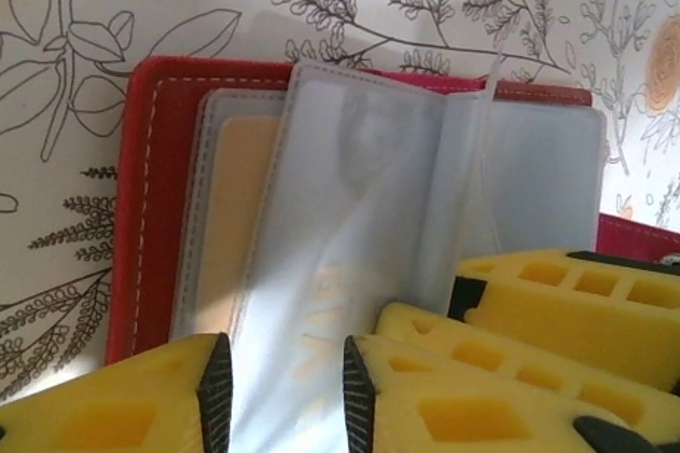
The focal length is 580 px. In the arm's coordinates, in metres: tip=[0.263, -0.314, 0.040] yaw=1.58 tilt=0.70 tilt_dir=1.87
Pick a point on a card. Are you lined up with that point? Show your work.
Card: at (241, 191)
Going straight down, the gripper lands at: (227, 314)
Gap right in the picture ≈ 0.004 m
Gap up in the picture ≈ 0.023 m
Picture right, in the arm's axes = (cos(yaw), sin(yaw)) = (cos(1.58), sin(1.58)) = (-0.009, 1.000)
Picture up, in the arm's axes = (-sin(yaw), cos(yaw)) = (-1.000, -0.009)
Move = gap right * picture right + gap up * picture up = 0.004 * (-0.009, 1.000) + 0.023 * (-1.000, -0.009) = (-0.023, 0.004) m
Goal = tip + move = (0.263, -0.314) + (-0.023, 0.004) = (0.240, -0.310) m
Length of the move = sqrt((-0.023)^2 + 0.004^2) = 0.023 m
Lined up (within 0.02 m)? 0.023 >= 0.02, so no
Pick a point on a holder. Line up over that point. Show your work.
Holder: at (149, 177)
Going straight down, the gripper lands at: (227, 314)
Gap right in the picture ≈ -0.014 m
Gap up in the picture ≈ 0.029 m
Picture right, in the arm's axes = (cos(yaw), sin(yaw)) = (cos(1.58), sin(1.58)) = (-0.009, 1.000)
Picture up, in the arm's axes = (-sin(yaw), cos(yaw)) = (-1.000, -0.009)
Move = gap right * picture right + gap up * picture up = -0.014 * (-0.009, 1.000) + 0.029 * (-1.000, -0.009) = (-0.029, -0.014) m
Goal = tip + move = (0.263, -0.314) + (-0.029, -0.014) = (0.234, -0.328) m
Length of the move = sqrt((-0.029)^2 + (-0.014)^2) = 0.032 m
Lined up to begin with (within 0.02 m)? 0.032 >= 0.02, so no
